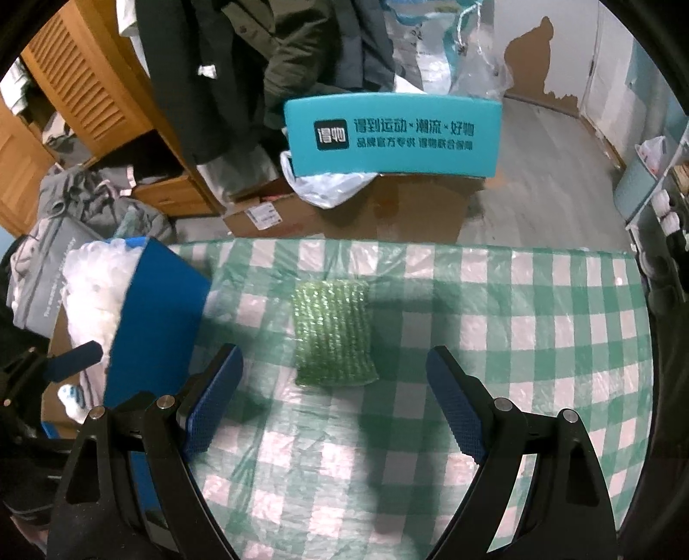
Where along the depth axis is the green checked tablecloth located at (495, 328), counting from the camera?
(A) 9.0 in
(B) 18.9 in
(A) 9.0 in
Between the spot at (195, 435) and the spot at (426, 494), which is nearer the lens?
(A) the spot at (195, 435)
(B) the spot at (426, 494)
(A) the spot at (195, 435)
distance camera the spot at (203, 322)
(A) 6.0 in
(B) 3.3 in
(C) 20.4 in
(D) 11.1 in
(D) 11.1 in
In three-dimensional space, how far apart are the spot at (317, 406) and the green checked tablecloth located at (495, 328)?
(A) 7.6 in
(B) 4.0 in
(A) 7.6 in
I'd like the distance from the camera to the spot at (131, 322).
(A) 4.7 in
(B) 7.4 in
(B) 7.4 in
How far away does the spot at (149, 378) sit from the point where this was shot?
(A) 22.0 in
(B) 8.0 in
(C) 36.6 in
(D) 13.3 in
(B) 8.0 in
How far does the spot at (131, 322) sit from the spot at (149, 378)?
(A) 1.1 in
(B) 2.4 in
(B) 2.4 in
